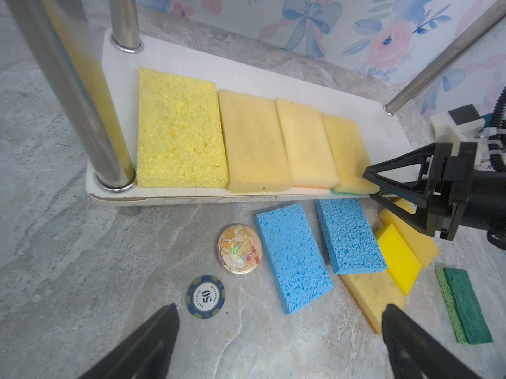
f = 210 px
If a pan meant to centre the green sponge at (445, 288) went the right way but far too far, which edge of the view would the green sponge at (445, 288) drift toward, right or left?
left
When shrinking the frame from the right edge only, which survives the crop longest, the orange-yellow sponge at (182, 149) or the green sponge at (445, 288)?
the orange-yellow sponge
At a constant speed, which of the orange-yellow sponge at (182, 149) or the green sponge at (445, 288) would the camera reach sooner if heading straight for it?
the orange-yellow sponge
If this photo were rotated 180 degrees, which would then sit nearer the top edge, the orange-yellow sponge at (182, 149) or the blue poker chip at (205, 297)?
the blue poker chip
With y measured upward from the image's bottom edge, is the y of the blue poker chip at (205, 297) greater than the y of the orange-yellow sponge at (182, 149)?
no
